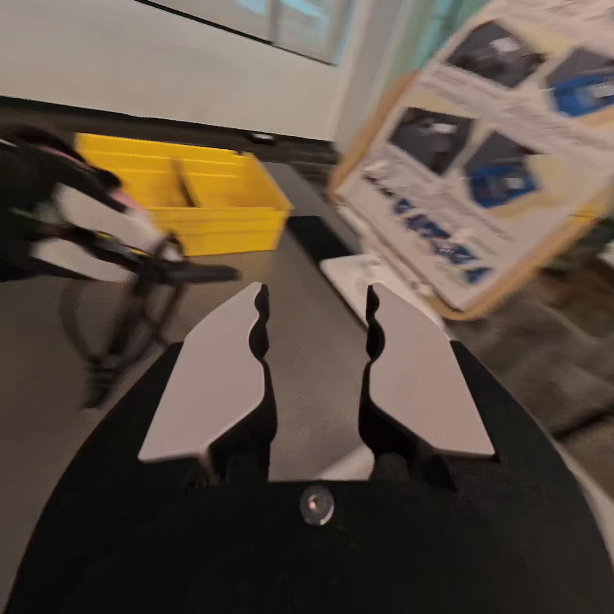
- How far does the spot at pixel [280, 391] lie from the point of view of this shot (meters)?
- It's about 0.388 meters away.
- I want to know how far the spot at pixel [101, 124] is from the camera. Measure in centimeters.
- It's 222.3 centimeters away.
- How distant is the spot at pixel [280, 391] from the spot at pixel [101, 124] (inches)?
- Around 109.3 inches.
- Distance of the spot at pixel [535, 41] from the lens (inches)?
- The depth is 13.2 inches.
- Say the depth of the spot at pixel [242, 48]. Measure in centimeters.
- That's 243.2 centimeters.
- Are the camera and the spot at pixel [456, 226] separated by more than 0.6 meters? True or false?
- false
